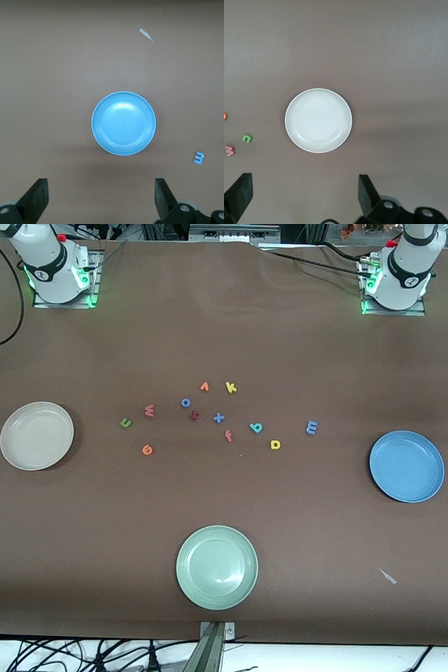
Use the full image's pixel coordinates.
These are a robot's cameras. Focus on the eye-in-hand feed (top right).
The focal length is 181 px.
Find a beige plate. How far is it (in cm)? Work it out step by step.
Location: (318, 120)
Edge pixels: (284, 120), (352, 120)
Size in the image = 352 - 284 = 68 px
Real size ≈ 20.2 cm
Distance from the camera = focal length · real size / size in the image = 181 · 20.2 / 68 = 53.8 cm
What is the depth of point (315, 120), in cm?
55.7
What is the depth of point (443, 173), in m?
0.594
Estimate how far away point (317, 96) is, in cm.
53.8
